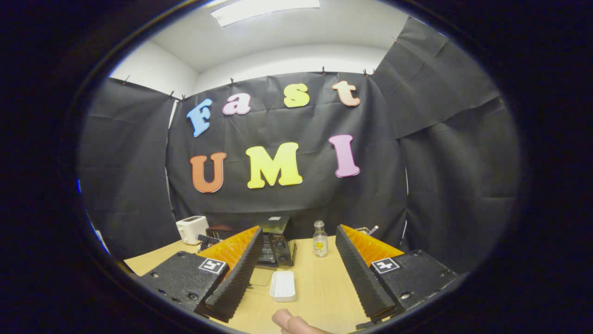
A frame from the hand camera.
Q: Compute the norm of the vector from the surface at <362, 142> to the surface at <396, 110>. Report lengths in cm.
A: 38.4 centimetres
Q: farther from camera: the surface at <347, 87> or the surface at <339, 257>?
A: the surface at <347, 87>
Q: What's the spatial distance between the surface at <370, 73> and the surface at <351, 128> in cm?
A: 77.0 centimetres
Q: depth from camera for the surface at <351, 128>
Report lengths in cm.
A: 93.7 centimetres
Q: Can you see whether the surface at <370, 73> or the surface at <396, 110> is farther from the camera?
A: the surface at <370, 73>
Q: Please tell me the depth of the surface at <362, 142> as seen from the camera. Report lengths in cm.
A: 92.3 centimetres
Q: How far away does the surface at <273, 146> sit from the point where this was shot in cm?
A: 97.2 centimetres
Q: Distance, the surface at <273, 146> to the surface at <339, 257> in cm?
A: 83.2 centimetres
